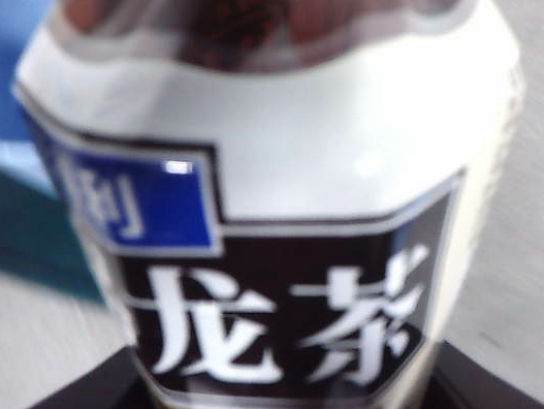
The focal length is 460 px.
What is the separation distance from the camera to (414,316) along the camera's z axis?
2.54 inches

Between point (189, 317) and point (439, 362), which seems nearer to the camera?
point (189, 317)

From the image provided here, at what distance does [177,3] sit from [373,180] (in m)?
0.030

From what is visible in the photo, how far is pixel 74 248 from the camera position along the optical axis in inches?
9.97

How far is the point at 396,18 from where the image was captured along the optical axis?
5.4 cm

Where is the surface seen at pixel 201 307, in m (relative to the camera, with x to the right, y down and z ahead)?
(-0.008, 0.011, 0.052)

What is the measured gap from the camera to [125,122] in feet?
0.162

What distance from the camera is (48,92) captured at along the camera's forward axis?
0.180ft

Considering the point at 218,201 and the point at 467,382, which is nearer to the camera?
the point at 218,201

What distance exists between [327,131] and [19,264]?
0.804 ft

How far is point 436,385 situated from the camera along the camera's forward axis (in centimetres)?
8.2

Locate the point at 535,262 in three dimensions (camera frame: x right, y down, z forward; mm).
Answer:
(164, 36, 287)

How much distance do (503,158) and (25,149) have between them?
27.7cm

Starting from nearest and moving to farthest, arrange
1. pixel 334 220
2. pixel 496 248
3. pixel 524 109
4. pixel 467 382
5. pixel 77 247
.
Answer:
pixel 334 220 → pixel 467 382 → pixel 77 247 → pixel 496 248 → pixel 524 109

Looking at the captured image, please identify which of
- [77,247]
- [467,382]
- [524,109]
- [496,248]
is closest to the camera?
[467,382]

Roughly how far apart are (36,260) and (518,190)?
291mm

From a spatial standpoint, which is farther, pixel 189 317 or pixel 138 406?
pixel 138 406

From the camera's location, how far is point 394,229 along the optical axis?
0.164ft

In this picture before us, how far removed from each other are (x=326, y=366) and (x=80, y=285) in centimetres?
22.2

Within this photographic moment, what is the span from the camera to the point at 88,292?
9.81 inches

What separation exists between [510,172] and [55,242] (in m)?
0.280

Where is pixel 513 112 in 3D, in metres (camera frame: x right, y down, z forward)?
(0.166, -0.063, 0.316)

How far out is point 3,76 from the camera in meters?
0.196
